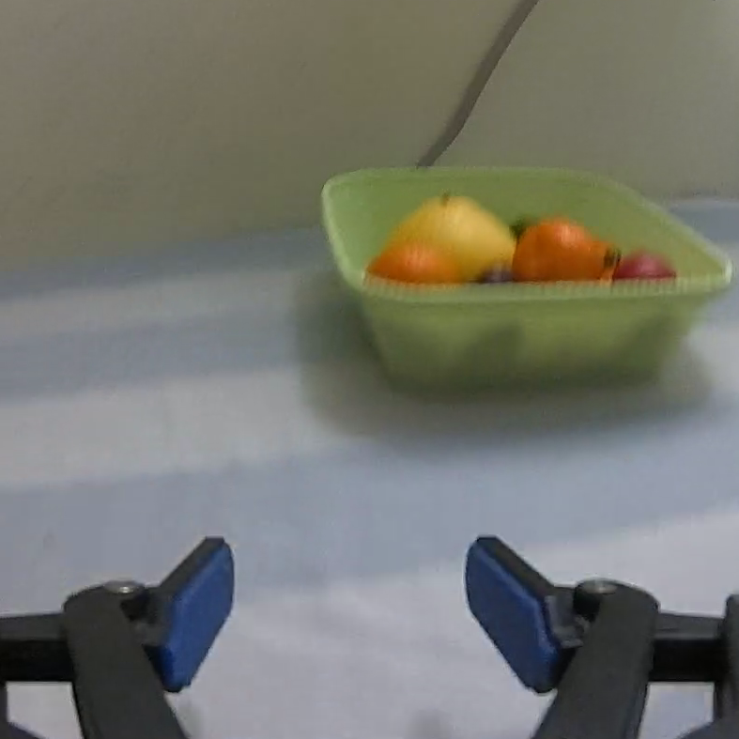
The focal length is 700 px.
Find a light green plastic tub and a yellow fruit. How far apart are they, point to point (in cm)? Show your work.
Light green plastic tub: pixel (471, 336), depth ≈ 25.9 cm
Yellow fruit: pixel (476, 238), depth ≈ 28.5 cm
Difference across the image ≈ 4.4 cm
Depth difference = 28.5 - 25.9 = 2.6 cm
Distance = √(difference across the image² + depth difference²) = √(4.4² + 2.6²) = 5.1 cm
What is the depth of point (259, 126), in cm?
42.4
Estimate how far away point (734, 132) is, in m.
0.505
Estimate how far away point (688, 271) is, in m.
0.298
